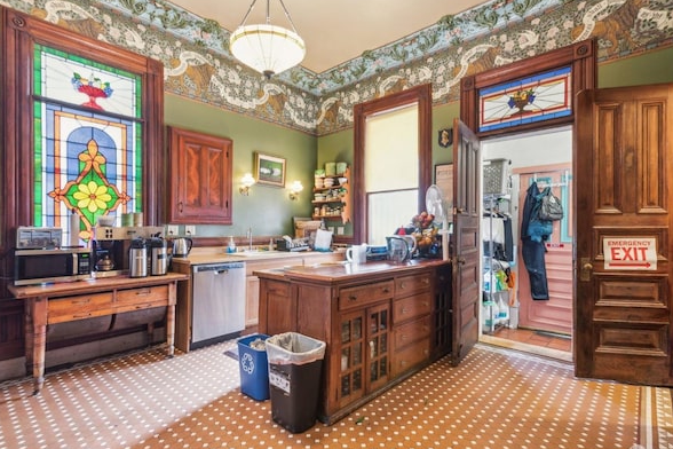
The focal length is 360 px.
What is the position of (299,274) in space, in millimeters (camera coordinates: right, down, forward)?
(-255, 342, 2477)

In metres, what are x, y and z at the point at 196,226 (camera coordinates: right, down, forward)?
(-1.68, 0.02, 4.30)

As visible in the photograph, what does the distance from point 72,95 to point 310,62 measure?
2.75m

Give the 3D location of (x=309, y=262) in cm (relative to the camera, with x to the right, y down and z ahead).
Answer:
(-34, 49, 463)

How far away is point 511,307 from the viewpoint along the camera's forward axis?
14.8 feet

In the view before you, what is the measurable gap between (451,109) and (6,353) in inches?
193

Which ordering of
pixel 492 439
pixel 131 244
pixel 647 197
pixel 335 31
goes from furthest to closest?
pixel 335 31 > pixel 131 244 > pixel 647 197 > pixel 492 439

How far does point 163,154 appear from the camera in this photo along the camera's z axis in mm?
4028

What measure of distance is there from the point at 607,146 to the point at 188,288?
391 centimetres

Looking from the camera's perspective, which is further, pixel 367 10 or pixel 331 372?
pixel 367 10

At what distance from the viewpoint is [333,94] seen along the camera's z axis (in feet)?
18.0

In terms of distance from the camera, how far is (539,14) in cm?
355

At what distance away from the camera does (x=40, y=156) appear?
3.30 metres

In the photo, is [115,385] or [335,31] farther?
[335,31]

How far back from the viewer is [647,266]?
2773mm

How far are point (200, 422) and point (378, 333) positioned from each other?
4.32ft

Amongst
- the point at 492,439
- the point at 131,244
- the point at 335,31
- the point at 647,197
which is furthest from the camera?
the point at 335,31

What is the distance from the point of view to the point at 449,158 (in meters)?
4.16

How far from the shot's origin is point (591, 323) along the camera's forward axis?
2902 millimetres

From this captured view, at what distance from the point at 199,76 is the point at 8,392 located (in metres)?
3.52

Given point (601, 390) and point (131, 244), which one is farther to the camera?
point (131, 244)

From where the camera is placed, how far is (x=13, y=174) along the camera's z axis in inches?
121

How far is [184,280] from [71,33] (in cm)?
255
